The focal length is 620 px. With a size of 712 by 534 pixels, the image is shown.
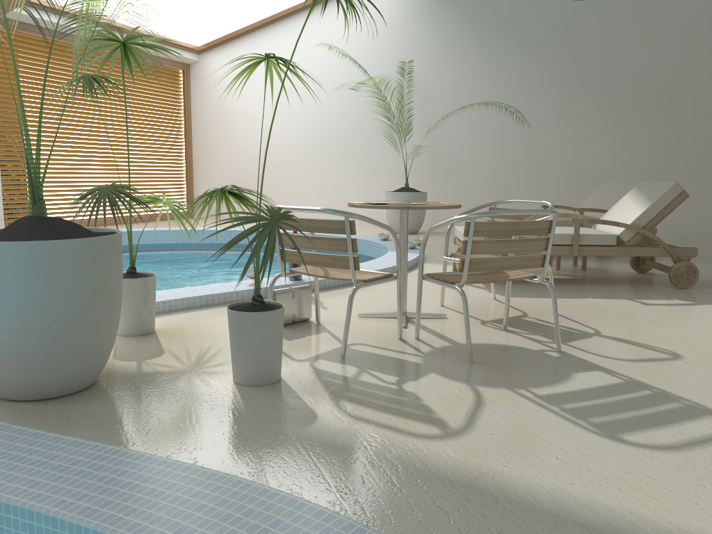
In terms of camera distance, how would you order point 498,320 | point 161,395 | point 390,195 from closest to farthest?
point 161,395 < point 498,320 < point 390,195

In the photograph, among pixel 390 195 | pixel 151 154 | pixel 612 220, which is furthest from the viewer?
pixel 151 154

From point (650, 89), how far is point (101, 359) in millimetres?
8717

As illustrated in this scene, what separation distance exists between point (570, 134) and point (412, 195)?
2.57m

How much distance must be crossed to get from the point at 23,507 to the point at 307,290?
2.34 meters

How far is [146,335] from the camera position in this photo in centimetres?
343

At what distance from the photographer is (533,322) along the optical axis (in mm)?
3798

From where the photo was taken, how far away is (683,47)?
8601 millimetres

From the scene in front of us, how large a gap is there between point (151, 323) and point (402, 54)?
805cm

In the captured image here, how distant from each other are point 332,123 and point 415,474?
31.7 feet

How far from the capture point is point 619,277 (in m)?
5.58

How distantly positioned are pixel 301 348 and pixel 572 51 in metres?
7.84

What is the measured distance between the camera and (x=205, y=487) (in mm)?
1609

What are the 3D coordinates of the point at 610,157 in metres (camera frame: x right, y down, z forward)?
(3.79, -1.63, 9.16)

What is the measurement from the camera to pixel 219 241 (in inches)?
360

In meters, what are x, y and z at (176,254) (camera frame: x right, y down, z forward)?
(-2.56, -0.17, 8.83)

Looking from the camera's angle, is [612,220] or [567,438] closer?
[567,438]

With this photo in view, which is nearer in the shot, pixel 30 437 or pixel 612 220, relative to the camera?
pixel 30 437

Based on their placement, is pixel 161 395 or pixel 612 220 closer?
pixel 161 395

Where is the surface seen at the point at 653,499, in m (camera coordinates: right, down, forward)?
(0.83, 0.65, 1.72)

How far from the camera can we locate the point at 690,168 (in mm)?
8761

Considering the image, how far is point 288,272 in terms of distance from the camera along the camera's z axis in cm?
344

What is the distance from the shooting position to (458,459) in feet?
6.43
